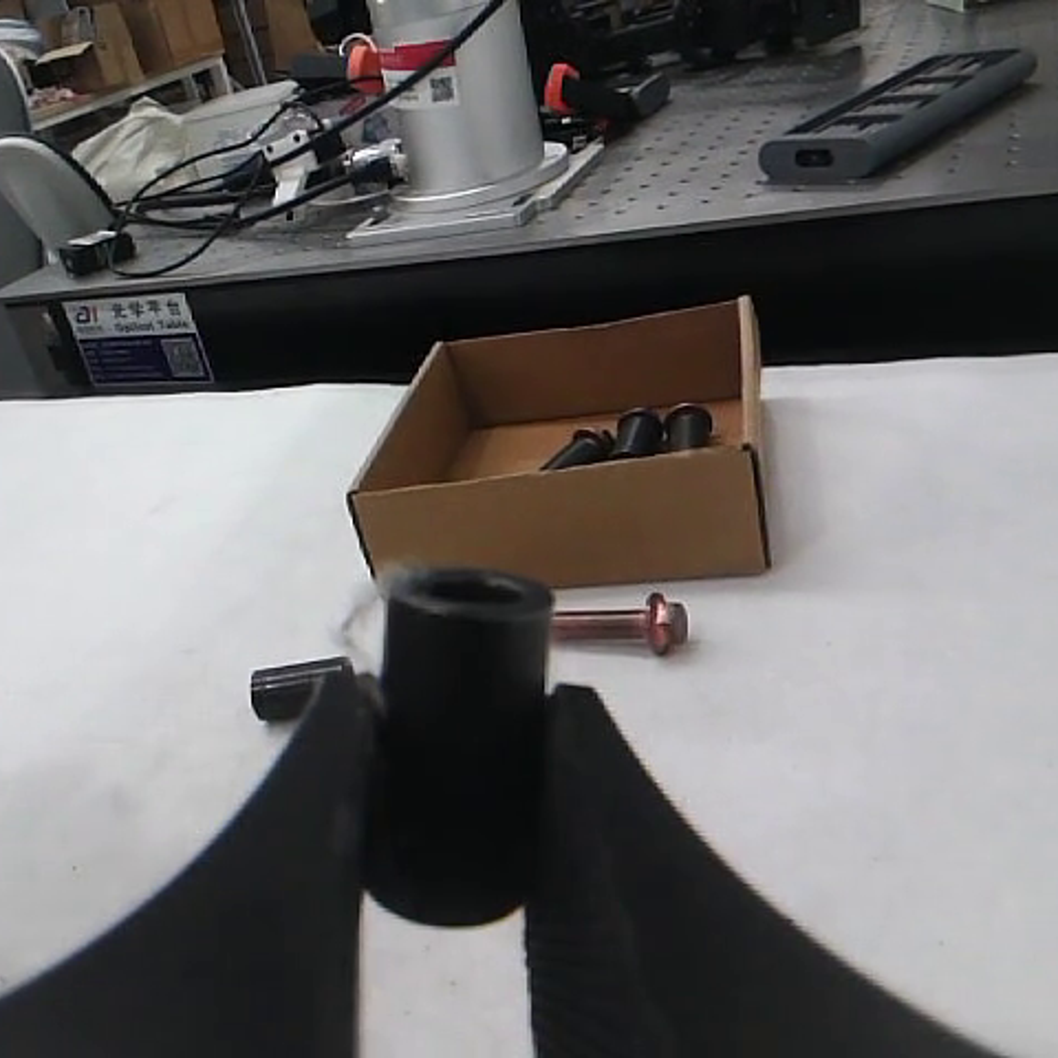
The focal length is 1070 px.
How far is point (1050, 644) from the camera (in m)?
0.308
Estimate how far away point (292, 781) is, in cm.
9.4
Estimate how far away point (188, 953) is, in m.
0.069
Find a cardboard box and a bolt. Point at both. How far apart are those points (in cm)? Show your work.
Cardboard box: pixel (89, 56), depth ~ 260.5 cm
Bolt: pixel (657, 627), depth ~ 33.8 cm
Gap across the image ~ 142.2 cm
Depth gap = 260.5 - 33.8 = 226.7 cm
Total distance = sqrt(gap across the image**2 + depth gap**2) = sqrt(142.2**2 + 226.7**2) = 267.6 cm
